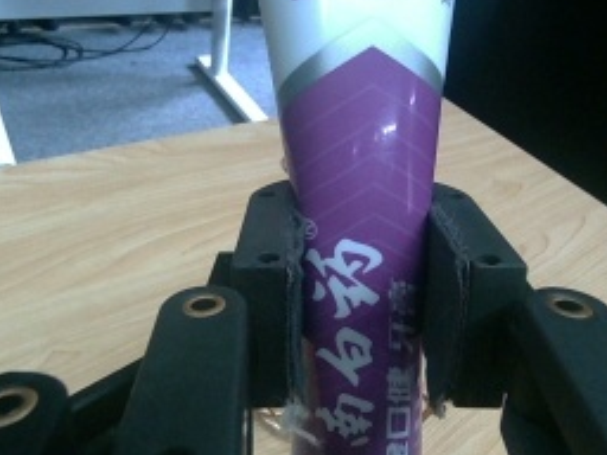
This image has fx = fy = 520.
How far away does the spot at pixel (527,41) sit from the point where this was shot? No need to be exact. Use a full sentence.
The distance from the camera to the spot at pixel (527,41) comes out to 1341 millimeters.

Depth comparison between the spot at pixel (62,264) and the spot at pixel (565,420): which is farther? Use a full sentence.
Of the two, the spot at pixel (62,264) and the spot at pixel (565,420), the farther is the spot at pixel (62,264).

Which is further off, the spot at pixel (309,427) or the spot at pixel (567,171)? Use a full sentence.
In terms of distance to the camera, between the spot at pixel (309,427) and the spot at pixel (567,171) the larger belongs to the spot at pixel (567,171).

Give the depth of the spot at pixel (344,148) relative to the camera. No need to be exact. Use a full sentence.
The spot at pixel (344,148) has a depth from the camera of 84 millimeters.

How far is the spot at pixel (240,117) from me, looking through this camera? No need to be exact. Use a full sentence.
The distance from the camera to the spot at pixel (240,117) comes out to 1678 millimeters.

